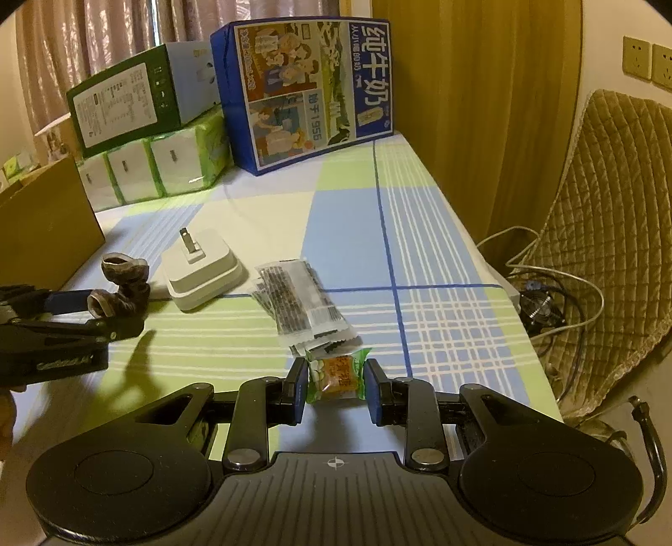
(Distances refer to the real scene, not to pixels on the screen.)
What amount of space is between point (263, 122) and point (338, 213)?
0.187m

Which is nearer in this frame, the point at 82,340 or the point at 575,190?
the point at 82,340

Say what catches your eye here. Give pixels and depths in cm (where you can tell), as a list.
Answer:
- green-wrapped snack (335, 374): 13.5 cm
- fabric (124, 288): 21.7 cm
- quilted chair (609, 235)

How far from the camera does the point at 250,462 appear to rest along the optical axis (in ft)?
0.182

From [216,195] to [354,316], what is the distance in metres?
0.282

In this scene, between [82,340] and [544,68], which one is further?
[544,68]

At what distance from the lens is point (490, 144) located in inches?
22.95

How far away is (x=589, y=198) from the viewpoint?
18.39 inches

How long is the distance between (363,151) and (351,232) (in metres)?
0.240

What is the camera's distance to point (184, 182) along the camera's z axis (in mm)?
392

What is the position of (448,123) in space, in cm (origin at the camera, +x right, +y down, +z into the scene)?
(23.4, -34.4, 55.4)

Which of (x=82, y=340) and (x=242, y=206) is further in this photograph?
(x=242, y=206)

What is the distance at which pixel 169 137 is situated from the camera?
34.3 cm

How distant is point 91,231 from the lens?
30.4 cm

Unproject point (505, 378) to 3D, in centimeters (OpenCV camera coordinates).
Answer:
(10.6, 5.5, 17.0)

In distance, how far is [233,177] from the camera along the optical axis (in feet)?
1.394

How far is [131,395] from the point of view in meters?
0.176

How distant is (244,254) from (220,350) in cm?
10.9
